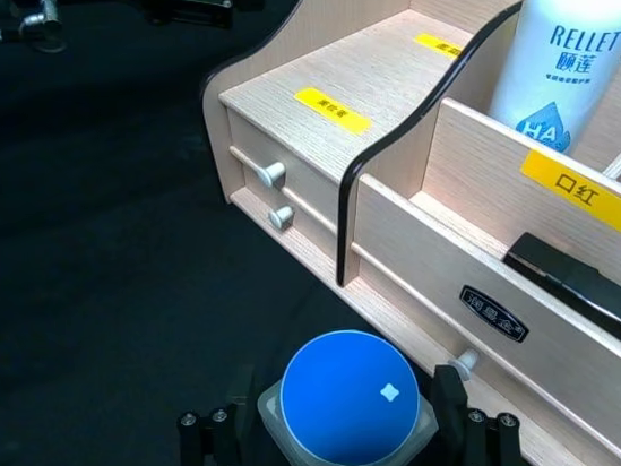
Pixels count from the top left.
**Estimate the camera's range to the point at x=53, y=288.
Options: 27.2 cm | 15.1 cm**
27.2 cm

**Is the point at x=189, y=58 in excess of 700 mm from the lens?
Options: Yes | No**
No

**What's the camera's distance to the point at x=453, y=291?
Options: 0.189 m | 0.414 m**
0.189 m

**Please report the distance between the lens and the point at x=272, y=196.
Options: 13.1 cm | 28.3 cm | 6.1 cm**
28.3 cm

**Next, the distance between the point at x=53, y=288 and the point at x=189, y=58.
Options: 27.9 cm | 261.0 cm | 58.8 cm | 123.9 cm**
27.9 cm

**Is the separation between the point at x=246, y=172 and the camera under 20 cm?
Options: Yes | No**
No

